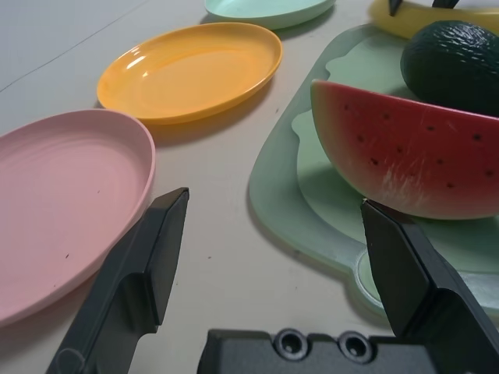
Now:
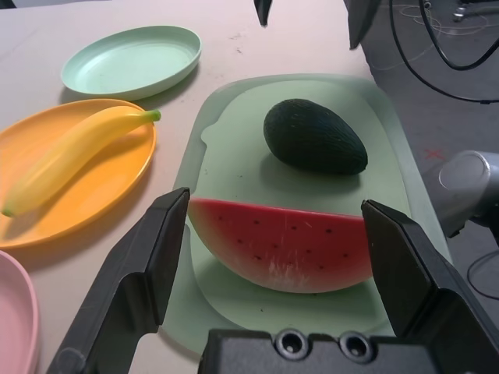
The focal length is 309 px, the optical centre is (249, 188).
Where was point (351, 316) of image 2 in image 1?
[471, 254]
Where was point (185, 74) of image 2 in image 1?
[320, 11]
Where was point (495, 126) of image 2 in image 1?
out of view
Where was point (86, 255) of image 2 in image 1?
[199, 145]
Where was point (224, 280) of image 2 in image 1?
[326, 188]
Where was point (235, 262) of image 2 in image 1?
[347, 165]
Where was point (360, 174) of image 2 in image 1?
out of view
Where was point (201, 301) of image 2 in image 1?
[299, 201]
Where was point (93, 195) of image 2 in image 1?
[214, 99]
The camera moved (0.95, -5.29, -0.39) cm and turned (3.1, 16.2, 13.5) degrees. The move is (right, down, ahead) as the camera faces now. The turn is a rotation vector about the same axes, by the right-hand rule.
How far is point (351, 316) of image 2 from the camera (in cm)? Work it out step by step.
Same point in image 1: (471, 254)
Lens distortion: small
With the camera's turn undone = (471, 254) rotated by (-3.1, -16.2, -13.5) degrees = (369, 224)
Shift in y = 224 - 316 = -92 px
Pixels from centre = 224 - 188 = 36 px
Depth = (focal length * move down - pixels from centre * move ahead) / shift = (309 * (-5.29) - 36 * (-0.39)) / (-92) = (-1634.61 - (-14.04)) / (-92) = -1620.57 / (-92) = 17.6 cm
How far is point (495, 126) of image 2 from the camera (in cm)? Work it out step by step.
Same point in image 1: out of view, so can't triangulate
Depth by eye ~ 145.5 cm
